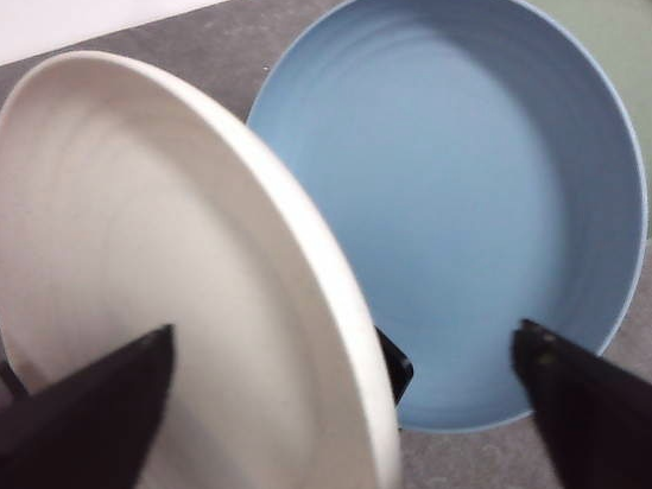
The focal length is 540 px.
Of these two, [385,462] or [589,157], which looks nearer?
[385,462]

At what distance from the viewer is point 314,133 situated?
0.290 m

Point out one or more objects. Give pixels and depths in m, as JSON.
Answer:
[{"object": "plate", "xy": [137, 243], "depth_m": 0.194}]

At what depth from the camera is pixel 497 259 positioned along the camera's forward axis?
0.240m

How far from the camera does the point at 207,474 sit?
0.105m

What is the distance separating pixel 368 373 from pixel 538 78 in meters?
0.156

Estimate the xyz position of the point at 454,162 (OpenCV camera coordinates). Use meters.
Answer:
(0.060, -0.039, 0.249)

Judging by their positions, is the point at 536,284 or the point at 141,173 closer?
the point at 141,173

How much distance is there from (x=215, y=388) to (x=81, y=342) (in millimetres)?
137

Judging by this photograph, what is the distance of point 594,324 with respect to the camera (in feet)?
0.673

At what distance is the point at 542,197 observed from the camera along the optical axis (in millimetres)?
224

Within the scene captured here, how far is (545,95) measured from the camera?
21.3 centimetres

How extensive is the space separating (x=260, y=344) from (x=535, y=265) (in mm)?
129

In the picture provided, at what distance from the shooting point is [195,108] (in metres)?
0.127

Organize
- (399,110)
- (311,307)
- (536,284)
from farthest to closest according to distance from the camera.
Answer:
(399,110) > (536,284) > (311,307)

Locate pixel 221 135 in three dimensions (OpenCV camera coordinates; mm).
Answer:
(-24, -25, 125)

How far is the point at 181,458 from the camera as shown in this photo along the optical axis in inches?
3.65

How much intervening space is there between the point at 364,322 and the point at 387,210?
0.529 feet
